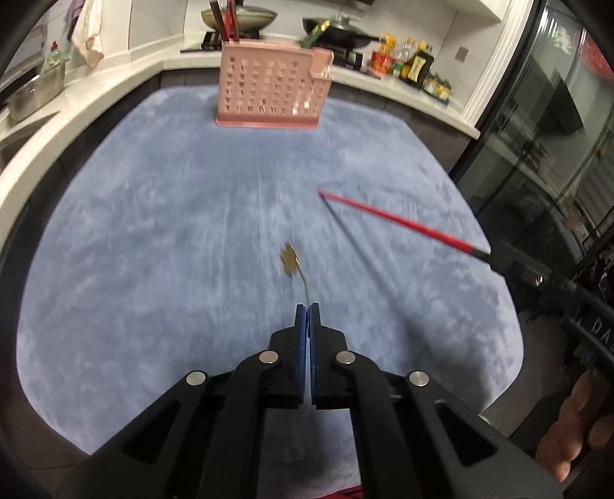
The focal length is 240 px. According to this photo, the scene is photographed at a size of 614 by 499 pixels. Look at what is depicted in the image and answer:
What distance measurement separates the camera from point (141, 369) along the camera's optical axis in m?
0.14

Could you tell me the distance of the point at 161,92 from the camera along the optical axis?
39.1 cm

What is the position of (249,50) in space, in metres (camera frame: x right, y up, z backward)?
(-0.083, 0.282, -0.239)

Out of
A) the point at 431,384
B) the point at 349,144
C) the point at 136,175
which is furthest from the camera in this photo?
the point at 349,144

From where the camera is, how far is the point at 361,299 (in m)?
0.22

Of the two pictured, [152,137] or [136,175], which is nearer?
[136,175]

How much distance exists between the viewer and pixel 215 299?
0.19 metres

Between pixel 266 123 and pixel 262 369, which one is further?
pixel 266 123

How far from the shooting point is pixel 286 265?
8.75 inches

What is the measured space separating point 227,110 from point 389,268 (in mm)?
340

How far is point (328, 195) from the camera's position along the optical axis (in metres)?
0.29

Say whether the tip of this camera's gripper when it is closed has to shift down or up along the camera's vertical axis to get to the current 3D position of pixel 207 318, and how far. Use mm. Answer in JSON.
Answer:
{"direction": "down", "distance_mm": 22}

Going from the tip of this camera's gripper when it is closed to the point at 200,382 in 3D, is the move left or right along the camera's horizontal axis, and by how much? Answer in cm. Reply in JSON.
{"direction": "left", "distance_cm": 3.6}

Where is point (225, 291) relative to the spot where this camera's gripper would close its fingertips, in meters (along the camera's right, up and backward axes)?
(-0.071, -0.001, -0.063)

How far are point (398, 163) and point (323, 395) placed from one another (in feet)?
1.39

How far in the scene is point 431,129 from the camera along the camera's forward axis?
2.677ft

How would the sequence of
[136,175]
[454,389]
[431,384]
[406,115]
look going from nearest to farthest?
[431,384] → [454,389] → [136,175] → [406,115]

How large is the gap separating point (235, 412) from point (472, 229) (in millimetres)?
440

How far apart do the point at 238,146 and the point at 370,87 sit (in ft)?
2.04

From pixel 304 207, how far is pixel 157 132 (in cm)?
28.6

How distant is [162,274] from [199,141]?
0.22m

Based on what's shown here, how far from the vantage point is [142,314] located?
0.523 feet

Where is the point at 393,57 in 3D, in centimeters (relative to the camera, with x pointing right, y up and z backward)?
(47.9, 107.7, -93.4)

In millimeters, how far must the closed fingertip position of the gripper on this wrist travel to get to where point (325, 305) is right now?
80

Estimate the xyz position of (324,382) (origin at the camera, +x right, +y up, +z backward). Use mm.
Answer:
(6, -45, -71)

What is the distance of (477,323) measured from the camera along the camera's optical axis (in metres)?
0.23

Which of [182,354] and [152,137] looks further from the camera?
[152,137]
